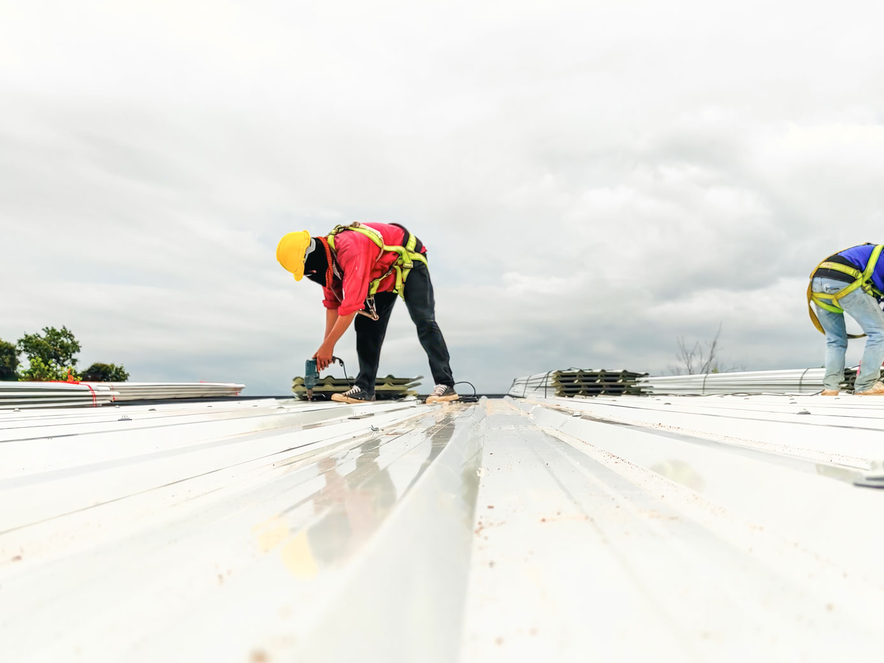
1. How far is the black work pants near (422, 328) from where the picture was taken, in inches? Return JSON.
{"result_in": 174}
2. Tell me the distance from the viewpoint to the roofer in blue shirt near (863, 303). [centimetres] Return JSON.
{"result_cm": 432}
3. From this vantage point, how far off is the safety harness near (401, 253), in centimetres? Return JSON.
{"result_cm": 420}
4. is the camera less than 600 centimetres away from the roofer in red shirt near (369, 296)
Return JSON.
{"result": true}
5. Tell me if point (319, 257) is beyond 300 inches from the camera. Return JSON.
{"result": false}
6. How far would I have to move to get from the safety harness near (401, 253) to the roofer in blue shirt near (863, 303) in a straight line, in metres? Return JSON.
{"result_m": 3.31}
